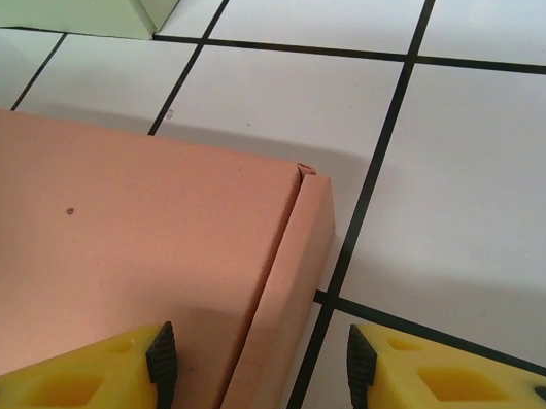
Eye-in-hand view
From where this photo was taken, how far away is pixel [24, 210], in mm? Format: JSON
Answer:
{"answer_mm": 123}
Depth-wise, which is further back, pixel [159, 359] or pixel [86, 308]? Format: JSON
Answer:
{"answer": "pixel [86, 308]"}
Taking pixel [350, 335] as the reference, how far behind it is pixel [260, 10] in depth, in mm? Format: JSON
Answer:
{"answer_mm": 105}
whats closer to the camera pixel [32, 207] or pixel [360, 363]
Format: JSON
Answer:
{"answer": "pixel [360, 363]"}
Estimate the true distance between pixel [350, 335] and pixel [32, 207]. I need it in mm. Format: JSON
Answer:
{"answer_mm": 101}
